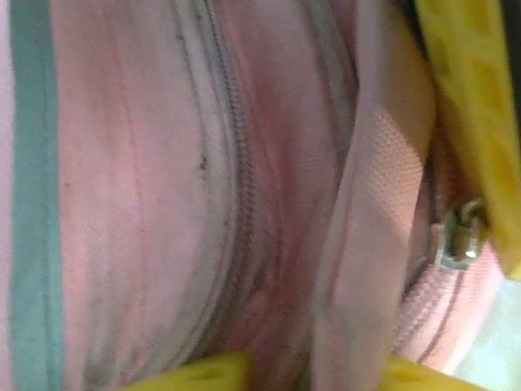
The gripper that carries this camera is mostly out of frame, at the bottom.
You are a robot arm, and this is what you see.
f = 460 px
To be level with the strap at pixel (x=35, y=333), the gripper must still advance 2 cm.
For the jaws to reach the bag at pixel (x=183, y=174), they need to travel 3 cm to the left, 3 cm up and 3 cm forward.
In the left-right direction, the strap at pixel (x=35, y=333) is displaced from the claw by 7 cm to the left.
